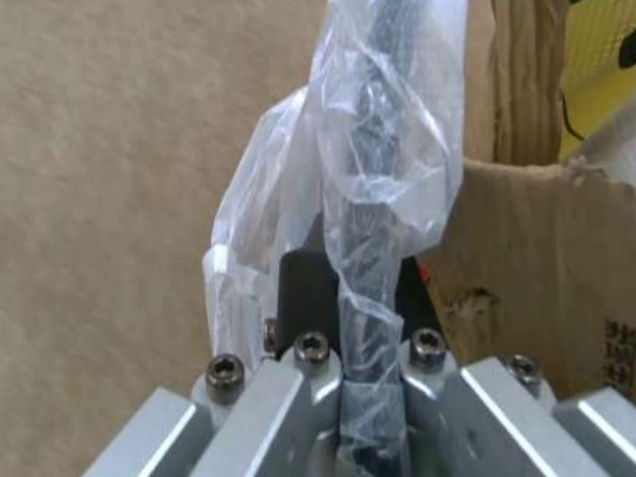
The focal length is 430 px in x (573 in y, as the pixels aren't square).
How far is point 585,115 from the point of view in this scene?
0.654ft

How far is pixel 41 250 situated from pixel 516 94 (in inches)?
14.62

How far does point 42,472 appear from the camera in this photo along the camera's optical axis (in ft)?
1.011

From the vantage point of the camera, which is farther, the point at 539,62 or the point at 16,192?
the point at 16,192

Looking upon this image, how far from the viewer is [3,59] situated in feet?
1.325

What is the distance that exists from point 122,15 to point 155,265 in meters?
0.215

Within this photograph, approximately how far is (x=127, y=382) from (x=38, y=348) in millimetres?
74

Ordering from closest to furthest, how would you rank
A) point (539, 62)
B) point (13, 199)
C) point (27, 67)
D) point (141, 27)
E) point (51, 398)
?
point (539, 62), point (51, 398), point (13, 199), point (27, 67), point (141, 27)

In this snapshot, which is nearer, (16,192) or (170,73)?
(16,192)

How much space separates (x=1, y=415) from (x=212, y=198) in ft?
0.693

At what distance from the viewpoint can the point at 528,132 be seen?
149 mm

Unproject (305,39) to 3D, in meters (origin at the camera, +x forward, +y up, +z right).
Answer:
(0.486, 0.167, -0.015)

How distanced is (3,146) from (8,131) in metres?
0.013

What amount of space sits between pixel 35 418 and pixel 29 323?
0.058m

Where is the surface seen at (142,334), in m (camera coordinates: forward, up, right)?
(0.354, -0.060, -0.146)

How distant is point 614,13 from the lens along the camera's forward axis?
0.174 metres

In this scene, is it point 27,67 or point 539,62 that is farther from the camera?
point 27,67

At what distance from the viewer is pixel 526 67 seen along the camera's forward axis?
0.142 meters

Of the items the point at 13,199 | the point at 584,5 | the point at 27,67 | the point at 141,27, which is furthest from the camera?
the point at 141,27

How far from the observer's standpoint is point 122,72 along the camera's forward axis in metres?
0.425

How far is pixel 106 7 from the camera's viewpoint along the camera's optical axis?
0.445 metres

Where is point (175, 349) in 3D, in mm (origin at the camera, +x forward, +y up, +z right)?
(356, -69, -119)

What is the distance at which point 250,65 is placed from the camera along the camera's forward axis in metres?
0.459
